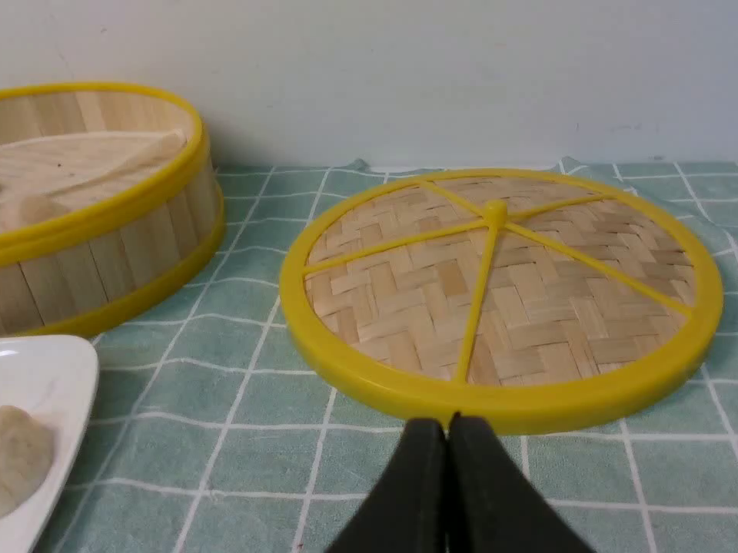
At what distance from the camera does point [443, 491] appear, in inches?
Close to 3.7 in.
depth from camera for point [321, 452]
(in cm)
Approximately 32.1 cm.
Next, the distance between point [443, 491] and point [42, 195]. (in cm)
That's roughly 45.4 cm.
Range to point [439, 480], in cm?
9.2 cm from the camera.
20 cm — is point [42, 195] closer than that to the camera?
Nope
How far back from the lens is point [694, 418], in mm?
Depth: 317 mm.
